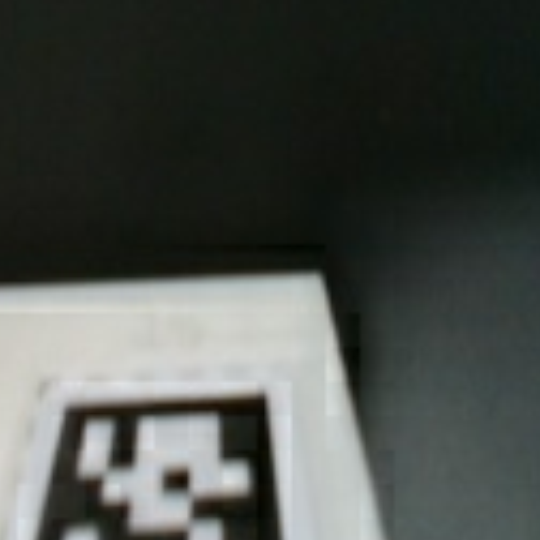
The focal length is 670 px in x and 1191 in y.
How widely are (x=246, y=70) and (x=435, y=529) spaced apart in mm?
46

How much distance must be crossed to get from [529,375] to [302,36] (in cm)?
4.2

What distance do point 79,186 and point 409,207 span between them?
0.141ft

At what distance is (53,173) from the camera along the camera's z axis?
0.09 meters

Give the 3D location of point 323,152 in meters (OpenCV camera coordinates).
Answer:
(0.007, -0.009, 0.087)

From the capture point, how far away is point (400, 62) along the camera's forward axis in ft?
0.28

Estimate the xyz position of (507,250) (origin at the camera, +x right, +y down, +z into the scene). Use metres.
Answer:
(0.032, -0.001, 0.092)

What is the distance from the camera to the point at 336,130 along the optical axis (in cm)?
8.7

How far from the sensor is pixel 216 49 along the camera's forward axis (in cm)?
8.4

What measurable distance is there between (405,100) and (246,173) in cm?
2.1

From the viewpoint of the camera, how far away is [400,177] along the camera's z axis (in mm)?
89

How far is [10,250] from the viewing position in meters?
0.09

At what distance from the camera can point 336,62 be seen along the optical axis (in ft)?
0.28

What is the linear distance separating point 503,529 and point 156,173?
5.7cm

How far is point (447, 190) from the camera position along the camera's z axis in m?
0.09

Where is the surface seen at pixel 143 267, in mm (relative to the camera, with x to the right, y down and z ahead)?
(-17, 0, 88)

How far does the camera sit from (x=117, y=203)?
0.09m
